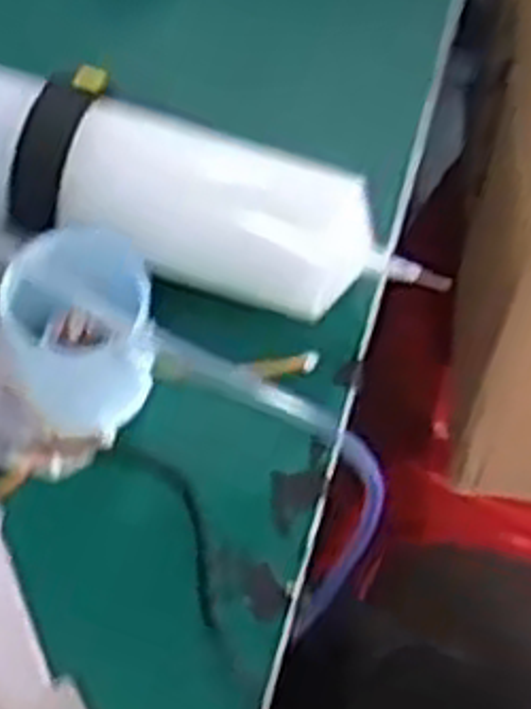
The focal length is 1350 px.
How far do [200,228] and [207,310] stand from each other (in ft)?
0.103

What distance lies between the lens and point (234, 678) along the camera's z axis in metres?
0.448

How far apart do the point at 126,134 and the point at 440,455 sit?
1.211 feet

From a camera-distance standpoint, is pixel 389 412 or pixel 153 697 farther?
pixel 389 412

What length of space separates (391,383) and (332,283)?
29.6 centimetres

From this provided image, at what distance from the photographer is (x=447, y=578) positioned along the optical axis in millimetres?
996

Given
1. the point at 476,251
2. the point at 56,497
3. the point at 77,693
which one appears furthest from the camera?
the point at 476,251

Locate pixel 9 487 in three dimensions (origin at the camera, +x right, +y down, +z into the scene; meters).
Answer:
(-0.092, 0.048, 0.482)

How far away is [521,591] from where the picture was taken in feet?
3.263

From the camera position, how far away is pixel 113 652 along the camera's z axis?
44.6cm

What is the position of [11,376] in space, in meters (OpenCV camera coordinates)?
(-0.094, 0.008, 0.495)

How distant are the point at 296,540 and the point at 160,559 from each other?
4.8 centimetres

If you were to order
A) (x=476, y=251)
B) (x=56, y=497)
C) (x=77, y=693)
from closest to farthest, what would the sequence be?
(x=77, y=693), (x=56, y=497), (x=476, y=251)

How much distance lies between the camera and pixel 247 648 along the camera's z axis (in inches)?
17.93

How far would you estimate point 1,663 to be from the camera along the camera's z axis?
1.443 ft

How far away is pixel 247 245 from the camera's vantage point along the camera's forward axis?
1.662 feet

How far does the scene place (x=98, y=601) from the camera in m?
0.458

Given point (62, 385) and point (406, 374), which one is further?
point (406, 374)

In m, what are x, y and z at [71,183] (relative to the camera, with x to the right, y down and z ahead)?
(-0.073, -0.064, 0.510)

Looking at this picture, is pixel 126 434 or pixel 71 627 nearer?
pixel 71 627

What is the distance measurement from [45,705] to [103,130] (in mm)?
213

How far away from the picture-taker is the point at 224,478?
48.8cm

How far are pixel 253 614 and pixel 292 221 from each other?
0.475 feet
